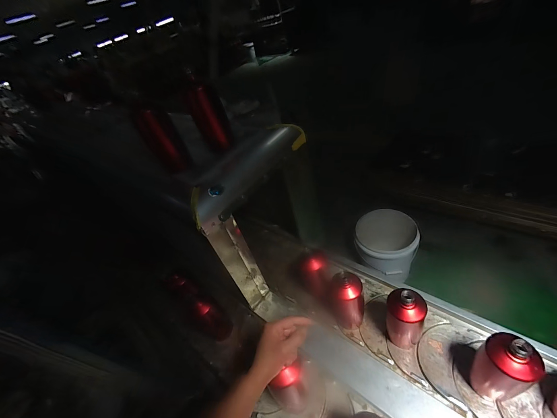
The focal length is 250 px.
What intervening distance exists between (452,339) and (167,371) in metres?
0.776

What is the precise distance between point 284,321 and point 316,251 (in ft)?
0.912

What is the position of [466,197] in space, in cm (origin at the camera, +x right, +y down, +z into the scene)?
(129.4, -8.2, 172.1)

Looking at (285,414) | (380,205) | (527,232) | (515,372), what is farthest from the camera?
(380,205)

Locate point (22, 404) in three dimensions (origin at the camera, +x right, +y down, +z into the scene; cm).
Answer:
(-82.0, 62.7, 80.1)

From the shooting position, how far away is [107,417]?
2.454 ft

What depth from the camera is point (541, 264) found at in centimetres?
129.5

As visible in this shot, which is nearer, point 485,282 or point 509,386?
point 509,386

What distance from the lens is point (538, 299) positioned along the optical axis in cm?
127.4

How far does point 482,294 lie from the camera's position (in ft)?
4.845

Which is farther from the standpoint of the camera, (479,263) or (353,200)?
(353,200)

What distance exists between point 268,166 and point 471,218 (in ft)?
5.645

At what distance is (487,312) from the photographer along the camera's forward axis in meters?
1.438

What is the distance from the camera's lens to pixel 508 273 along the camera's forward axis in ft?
4.619

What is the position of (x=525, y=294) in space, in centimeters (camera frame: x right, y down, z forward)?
(130.7, 45.3, 132.1)

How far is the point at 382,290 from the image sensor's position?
75.1 centimetres

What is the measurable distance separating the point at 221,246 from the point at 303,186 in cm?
36.6

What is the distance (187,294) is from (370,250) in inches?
38.30

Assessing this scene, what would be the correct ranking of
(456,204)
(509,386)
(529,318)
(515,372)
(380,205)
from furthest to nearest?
1. (380,205)
2. (456,204)
3. (529,318)
4. (509,386)
5. (515,372)

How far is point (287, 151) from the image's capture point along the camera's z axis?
71.7 cm

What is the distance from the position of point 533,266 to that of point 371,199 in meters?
0.994

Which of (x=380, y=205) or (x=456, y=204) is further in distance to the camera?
(x=380, y=205)

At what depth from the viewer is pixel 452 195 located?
177.9cm
